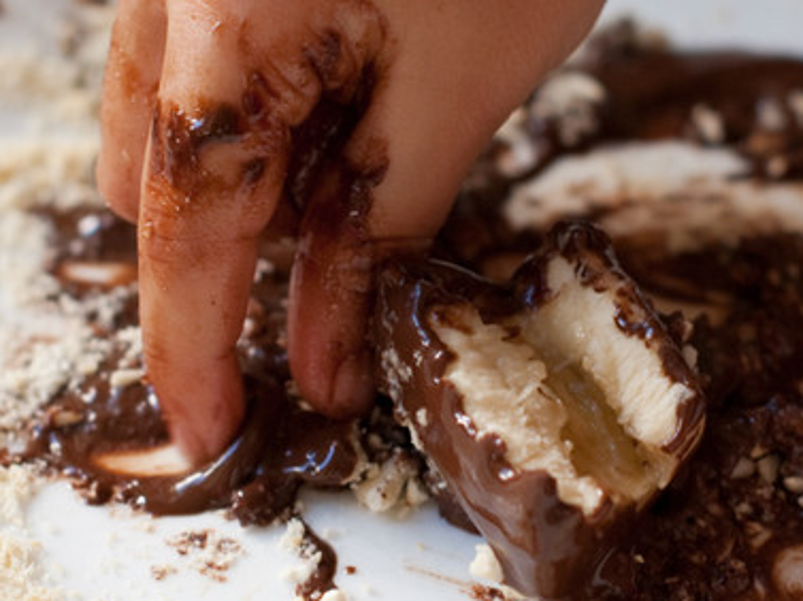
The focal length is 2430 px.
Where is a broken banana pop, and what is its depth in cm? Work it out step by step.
Pixel: (539, 401)
Endpoints: (463, 269), (608, 546)
Span in pixels = √((608 - 463)² + (546 - 269)²) = 313 px
Physical span ≈ 3.8 cm
Distance from the camera = focal length × physical span / span in pixels = 2430 × 3.8 / 313 = 29.5 cm
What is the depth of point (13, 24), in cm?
36.6
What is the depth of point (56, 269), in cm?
33.5
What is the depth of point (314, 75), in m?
0.29
